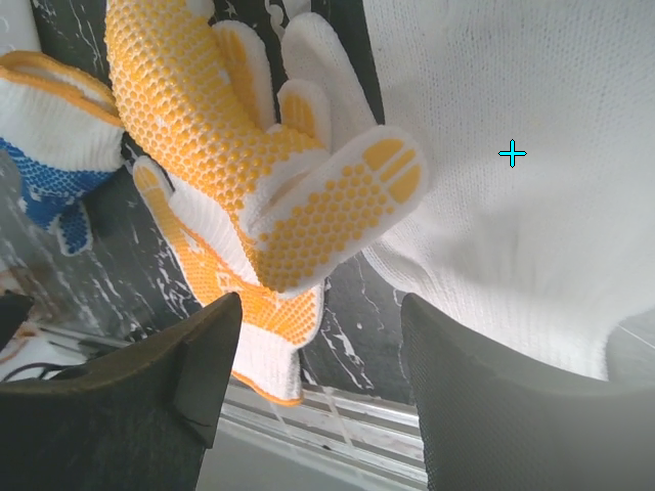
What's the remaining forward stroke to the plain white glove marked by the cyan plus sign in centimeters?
2.1 cm
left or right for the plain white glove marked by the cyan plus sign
Right
